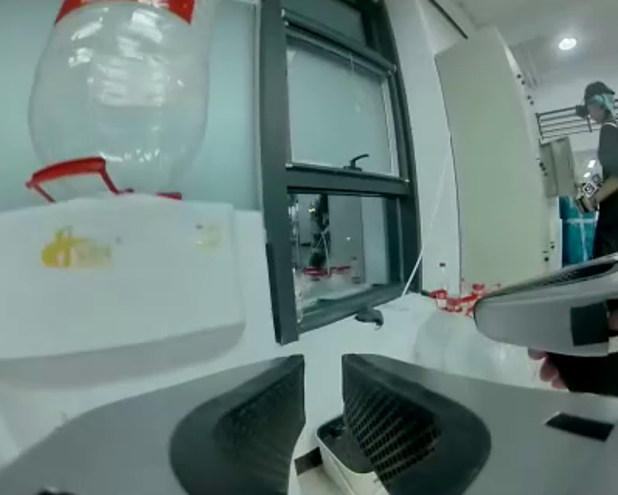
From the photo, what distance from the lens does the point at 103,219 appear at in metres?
0.137

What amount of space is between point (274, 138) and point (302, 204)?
0.393 m

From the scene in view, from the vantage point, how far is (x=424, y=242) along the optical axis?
4.239ft

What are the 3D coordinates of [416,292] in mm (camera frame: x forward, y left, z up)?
(1339, -658, -279)

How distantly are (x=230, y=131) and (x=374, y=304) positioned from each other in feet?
3.515

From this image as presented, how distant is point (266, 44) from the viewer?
808mm

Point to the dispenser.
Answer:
(93, 287)

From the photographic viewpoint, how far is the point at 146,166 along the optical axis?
22.5 cm

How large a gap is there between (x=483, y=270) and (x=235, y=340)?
4.117ft

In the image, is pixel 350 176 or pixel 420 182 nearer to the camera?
pixel 350 176

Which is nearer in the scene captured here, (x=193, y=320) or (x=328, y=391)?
(x=193, y=320)

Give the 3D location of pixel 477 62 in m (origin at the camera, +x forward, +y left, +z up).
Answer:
(0.858, -0.877, 0.971)

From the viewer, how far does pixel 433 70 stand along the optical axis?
1.073 m

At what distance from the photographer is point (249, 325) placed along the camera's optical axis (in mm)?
207

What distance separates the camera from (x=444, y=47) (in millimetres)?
1104

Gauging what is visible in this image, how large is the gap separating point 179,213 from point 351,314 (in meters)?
1.051

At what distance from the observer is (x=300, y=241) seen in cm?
122.6

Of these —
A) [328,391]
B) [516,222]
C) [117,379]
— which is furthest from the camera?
[516,222]
